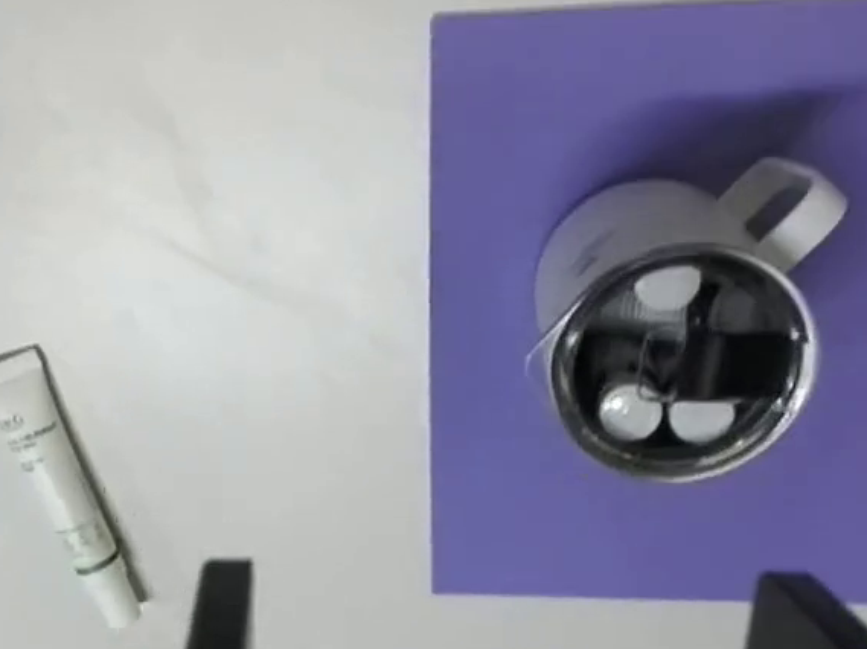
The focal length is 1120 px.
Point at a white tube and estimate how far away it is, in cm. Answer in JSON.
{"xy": [14, 381], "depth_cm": 50.6}
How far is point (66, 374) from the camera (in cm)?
51.0
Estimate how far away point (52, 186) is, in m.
0.470
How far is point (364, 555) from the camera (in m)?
0.536
